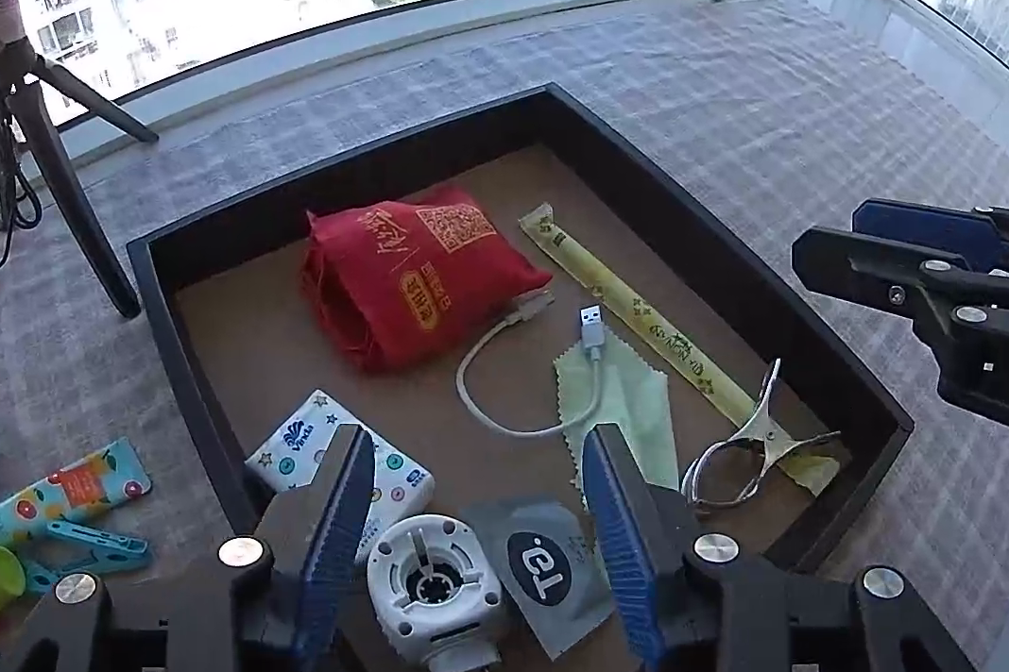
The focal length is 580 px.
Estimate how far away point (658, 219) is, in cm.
37.6
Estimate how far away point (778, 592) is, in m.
0.064
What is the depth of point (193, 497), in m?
0.258
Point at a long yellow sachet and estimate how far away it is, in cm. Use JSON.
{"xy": [811, 470], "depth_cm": 28.6}
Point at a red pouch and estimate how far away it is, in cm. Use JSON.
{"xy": [396, 278], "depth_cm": 30.6}
